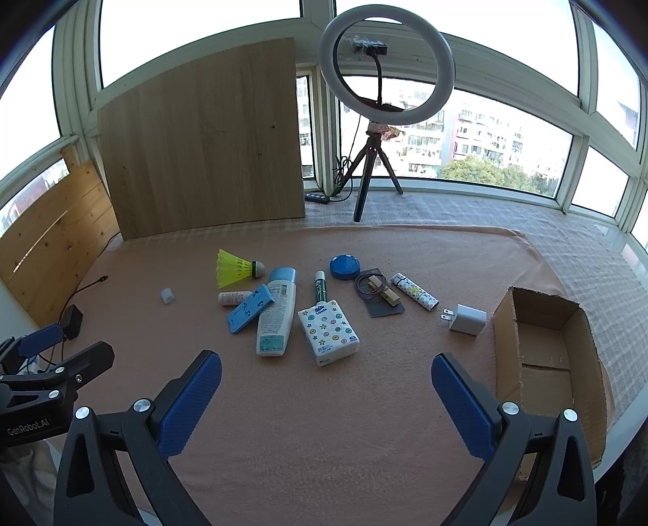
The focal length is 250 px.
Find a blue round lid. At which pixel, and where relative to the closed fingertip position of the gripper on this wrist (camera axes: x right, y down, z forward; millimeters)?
(344,267), offset (31, -58, 271)

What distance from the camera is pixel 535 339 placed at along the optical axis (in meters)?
0.278

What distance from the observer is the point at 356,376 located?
28.4cm

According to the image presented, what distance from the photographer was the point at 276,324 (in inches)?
12.41

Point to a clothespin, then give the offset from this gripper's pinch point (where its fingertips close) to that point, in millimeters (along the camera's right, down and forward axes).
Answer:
[385, 293], offset (87, -19, 228)

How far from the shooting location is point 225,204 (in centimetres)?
51.8

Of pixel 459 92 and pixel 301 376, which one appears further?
pixel 459 92

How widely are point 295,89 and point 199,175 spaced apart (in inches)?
11.03

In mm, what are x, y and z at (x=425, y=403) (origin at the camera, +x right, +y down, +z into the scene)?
(118, 143, 251)

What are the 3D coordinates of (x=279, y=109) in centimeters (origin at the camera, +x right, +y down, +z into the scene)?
(-9.0, -34.1, 40.7)

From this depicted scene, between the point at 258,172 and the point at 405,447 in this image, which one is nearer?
the point at 405,447

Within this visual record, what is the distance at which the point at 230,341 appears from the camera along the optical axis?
0.325 m

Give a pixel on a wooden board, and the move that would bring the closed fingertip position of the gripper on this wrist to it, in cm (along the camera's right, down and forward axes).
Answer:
[203, 142], offset (-26.5, -33.7, 30.4)

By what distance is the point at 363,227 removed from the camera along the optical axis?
0.496 metres

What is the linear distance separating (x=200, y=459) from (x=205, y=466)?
0.011 m

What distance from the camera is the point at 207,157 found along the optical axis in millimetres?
453

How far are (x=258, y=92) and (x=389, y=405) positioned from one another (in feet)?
1.878

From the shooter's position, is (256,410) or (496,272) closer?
(256,410)

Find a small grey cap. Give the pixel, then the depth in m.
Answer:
(167, 294), 0.381 m

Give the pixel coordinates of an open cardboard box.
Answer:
(547, 356)

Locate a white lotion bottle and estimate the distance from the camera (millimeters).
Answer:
(276,312), 327 millimeters

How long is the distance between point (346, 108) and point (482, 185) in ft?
1.578

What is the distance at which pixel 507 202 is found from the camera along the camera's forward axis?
610 millimetres
